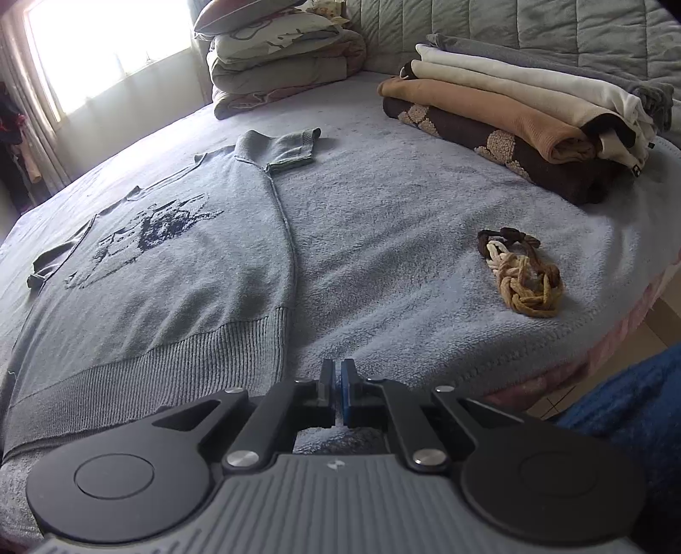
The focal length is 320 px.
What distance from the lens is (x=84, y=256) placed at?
388 millimetres

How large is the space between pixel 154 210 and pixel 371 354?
421 mm

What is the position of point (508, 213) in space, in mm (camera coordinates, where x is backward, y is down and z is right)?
(-233, -63, 144)

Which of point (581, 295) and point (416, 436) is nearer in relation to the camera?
point (416, 436)

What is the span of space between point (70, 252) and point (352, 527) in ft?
2.061

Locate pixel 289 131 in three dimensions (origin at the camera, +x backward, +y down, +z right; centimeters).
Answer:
(-53.5, -29.3, -8.9)

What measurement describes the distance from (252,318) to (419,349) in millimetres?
115

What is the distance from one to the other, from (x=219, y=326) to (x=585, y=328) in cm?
24.0

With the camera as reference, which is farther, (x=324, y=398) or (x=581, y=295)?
(x=581, y=295)

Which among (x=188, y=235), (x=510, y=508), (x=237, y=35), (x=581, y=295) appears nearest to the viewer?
(x=510, y=508)

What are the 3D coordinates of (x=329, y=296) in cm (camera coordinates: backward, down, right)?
(-21.5, 0.5, -0.5)

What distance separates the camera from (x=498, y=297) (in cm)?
17.5

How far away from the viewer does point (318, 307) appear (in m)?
0.210

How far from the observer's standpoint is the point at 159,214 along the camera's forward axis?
0.400 meters

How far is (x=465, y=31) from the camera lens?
0.485 m

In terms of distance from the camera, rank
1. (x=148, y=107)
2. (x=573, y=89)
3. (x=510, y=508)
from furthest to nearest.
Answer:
(x=148, y=107), (x=573, y=89), (x=510, y=508)

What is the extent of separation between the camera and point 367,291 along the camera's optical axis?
0.211 m

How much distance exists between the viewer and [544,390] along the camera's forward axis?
0.483ft

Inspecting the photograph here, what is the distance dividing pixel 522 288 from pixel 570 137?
17.8 cm

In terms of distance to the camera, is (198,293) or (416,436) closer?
(416,436)

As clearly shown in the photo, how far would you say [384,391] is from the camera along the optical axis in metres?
0.089

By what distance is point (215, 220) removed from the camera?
330mm

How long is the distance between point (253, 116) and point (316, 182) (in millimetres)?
586
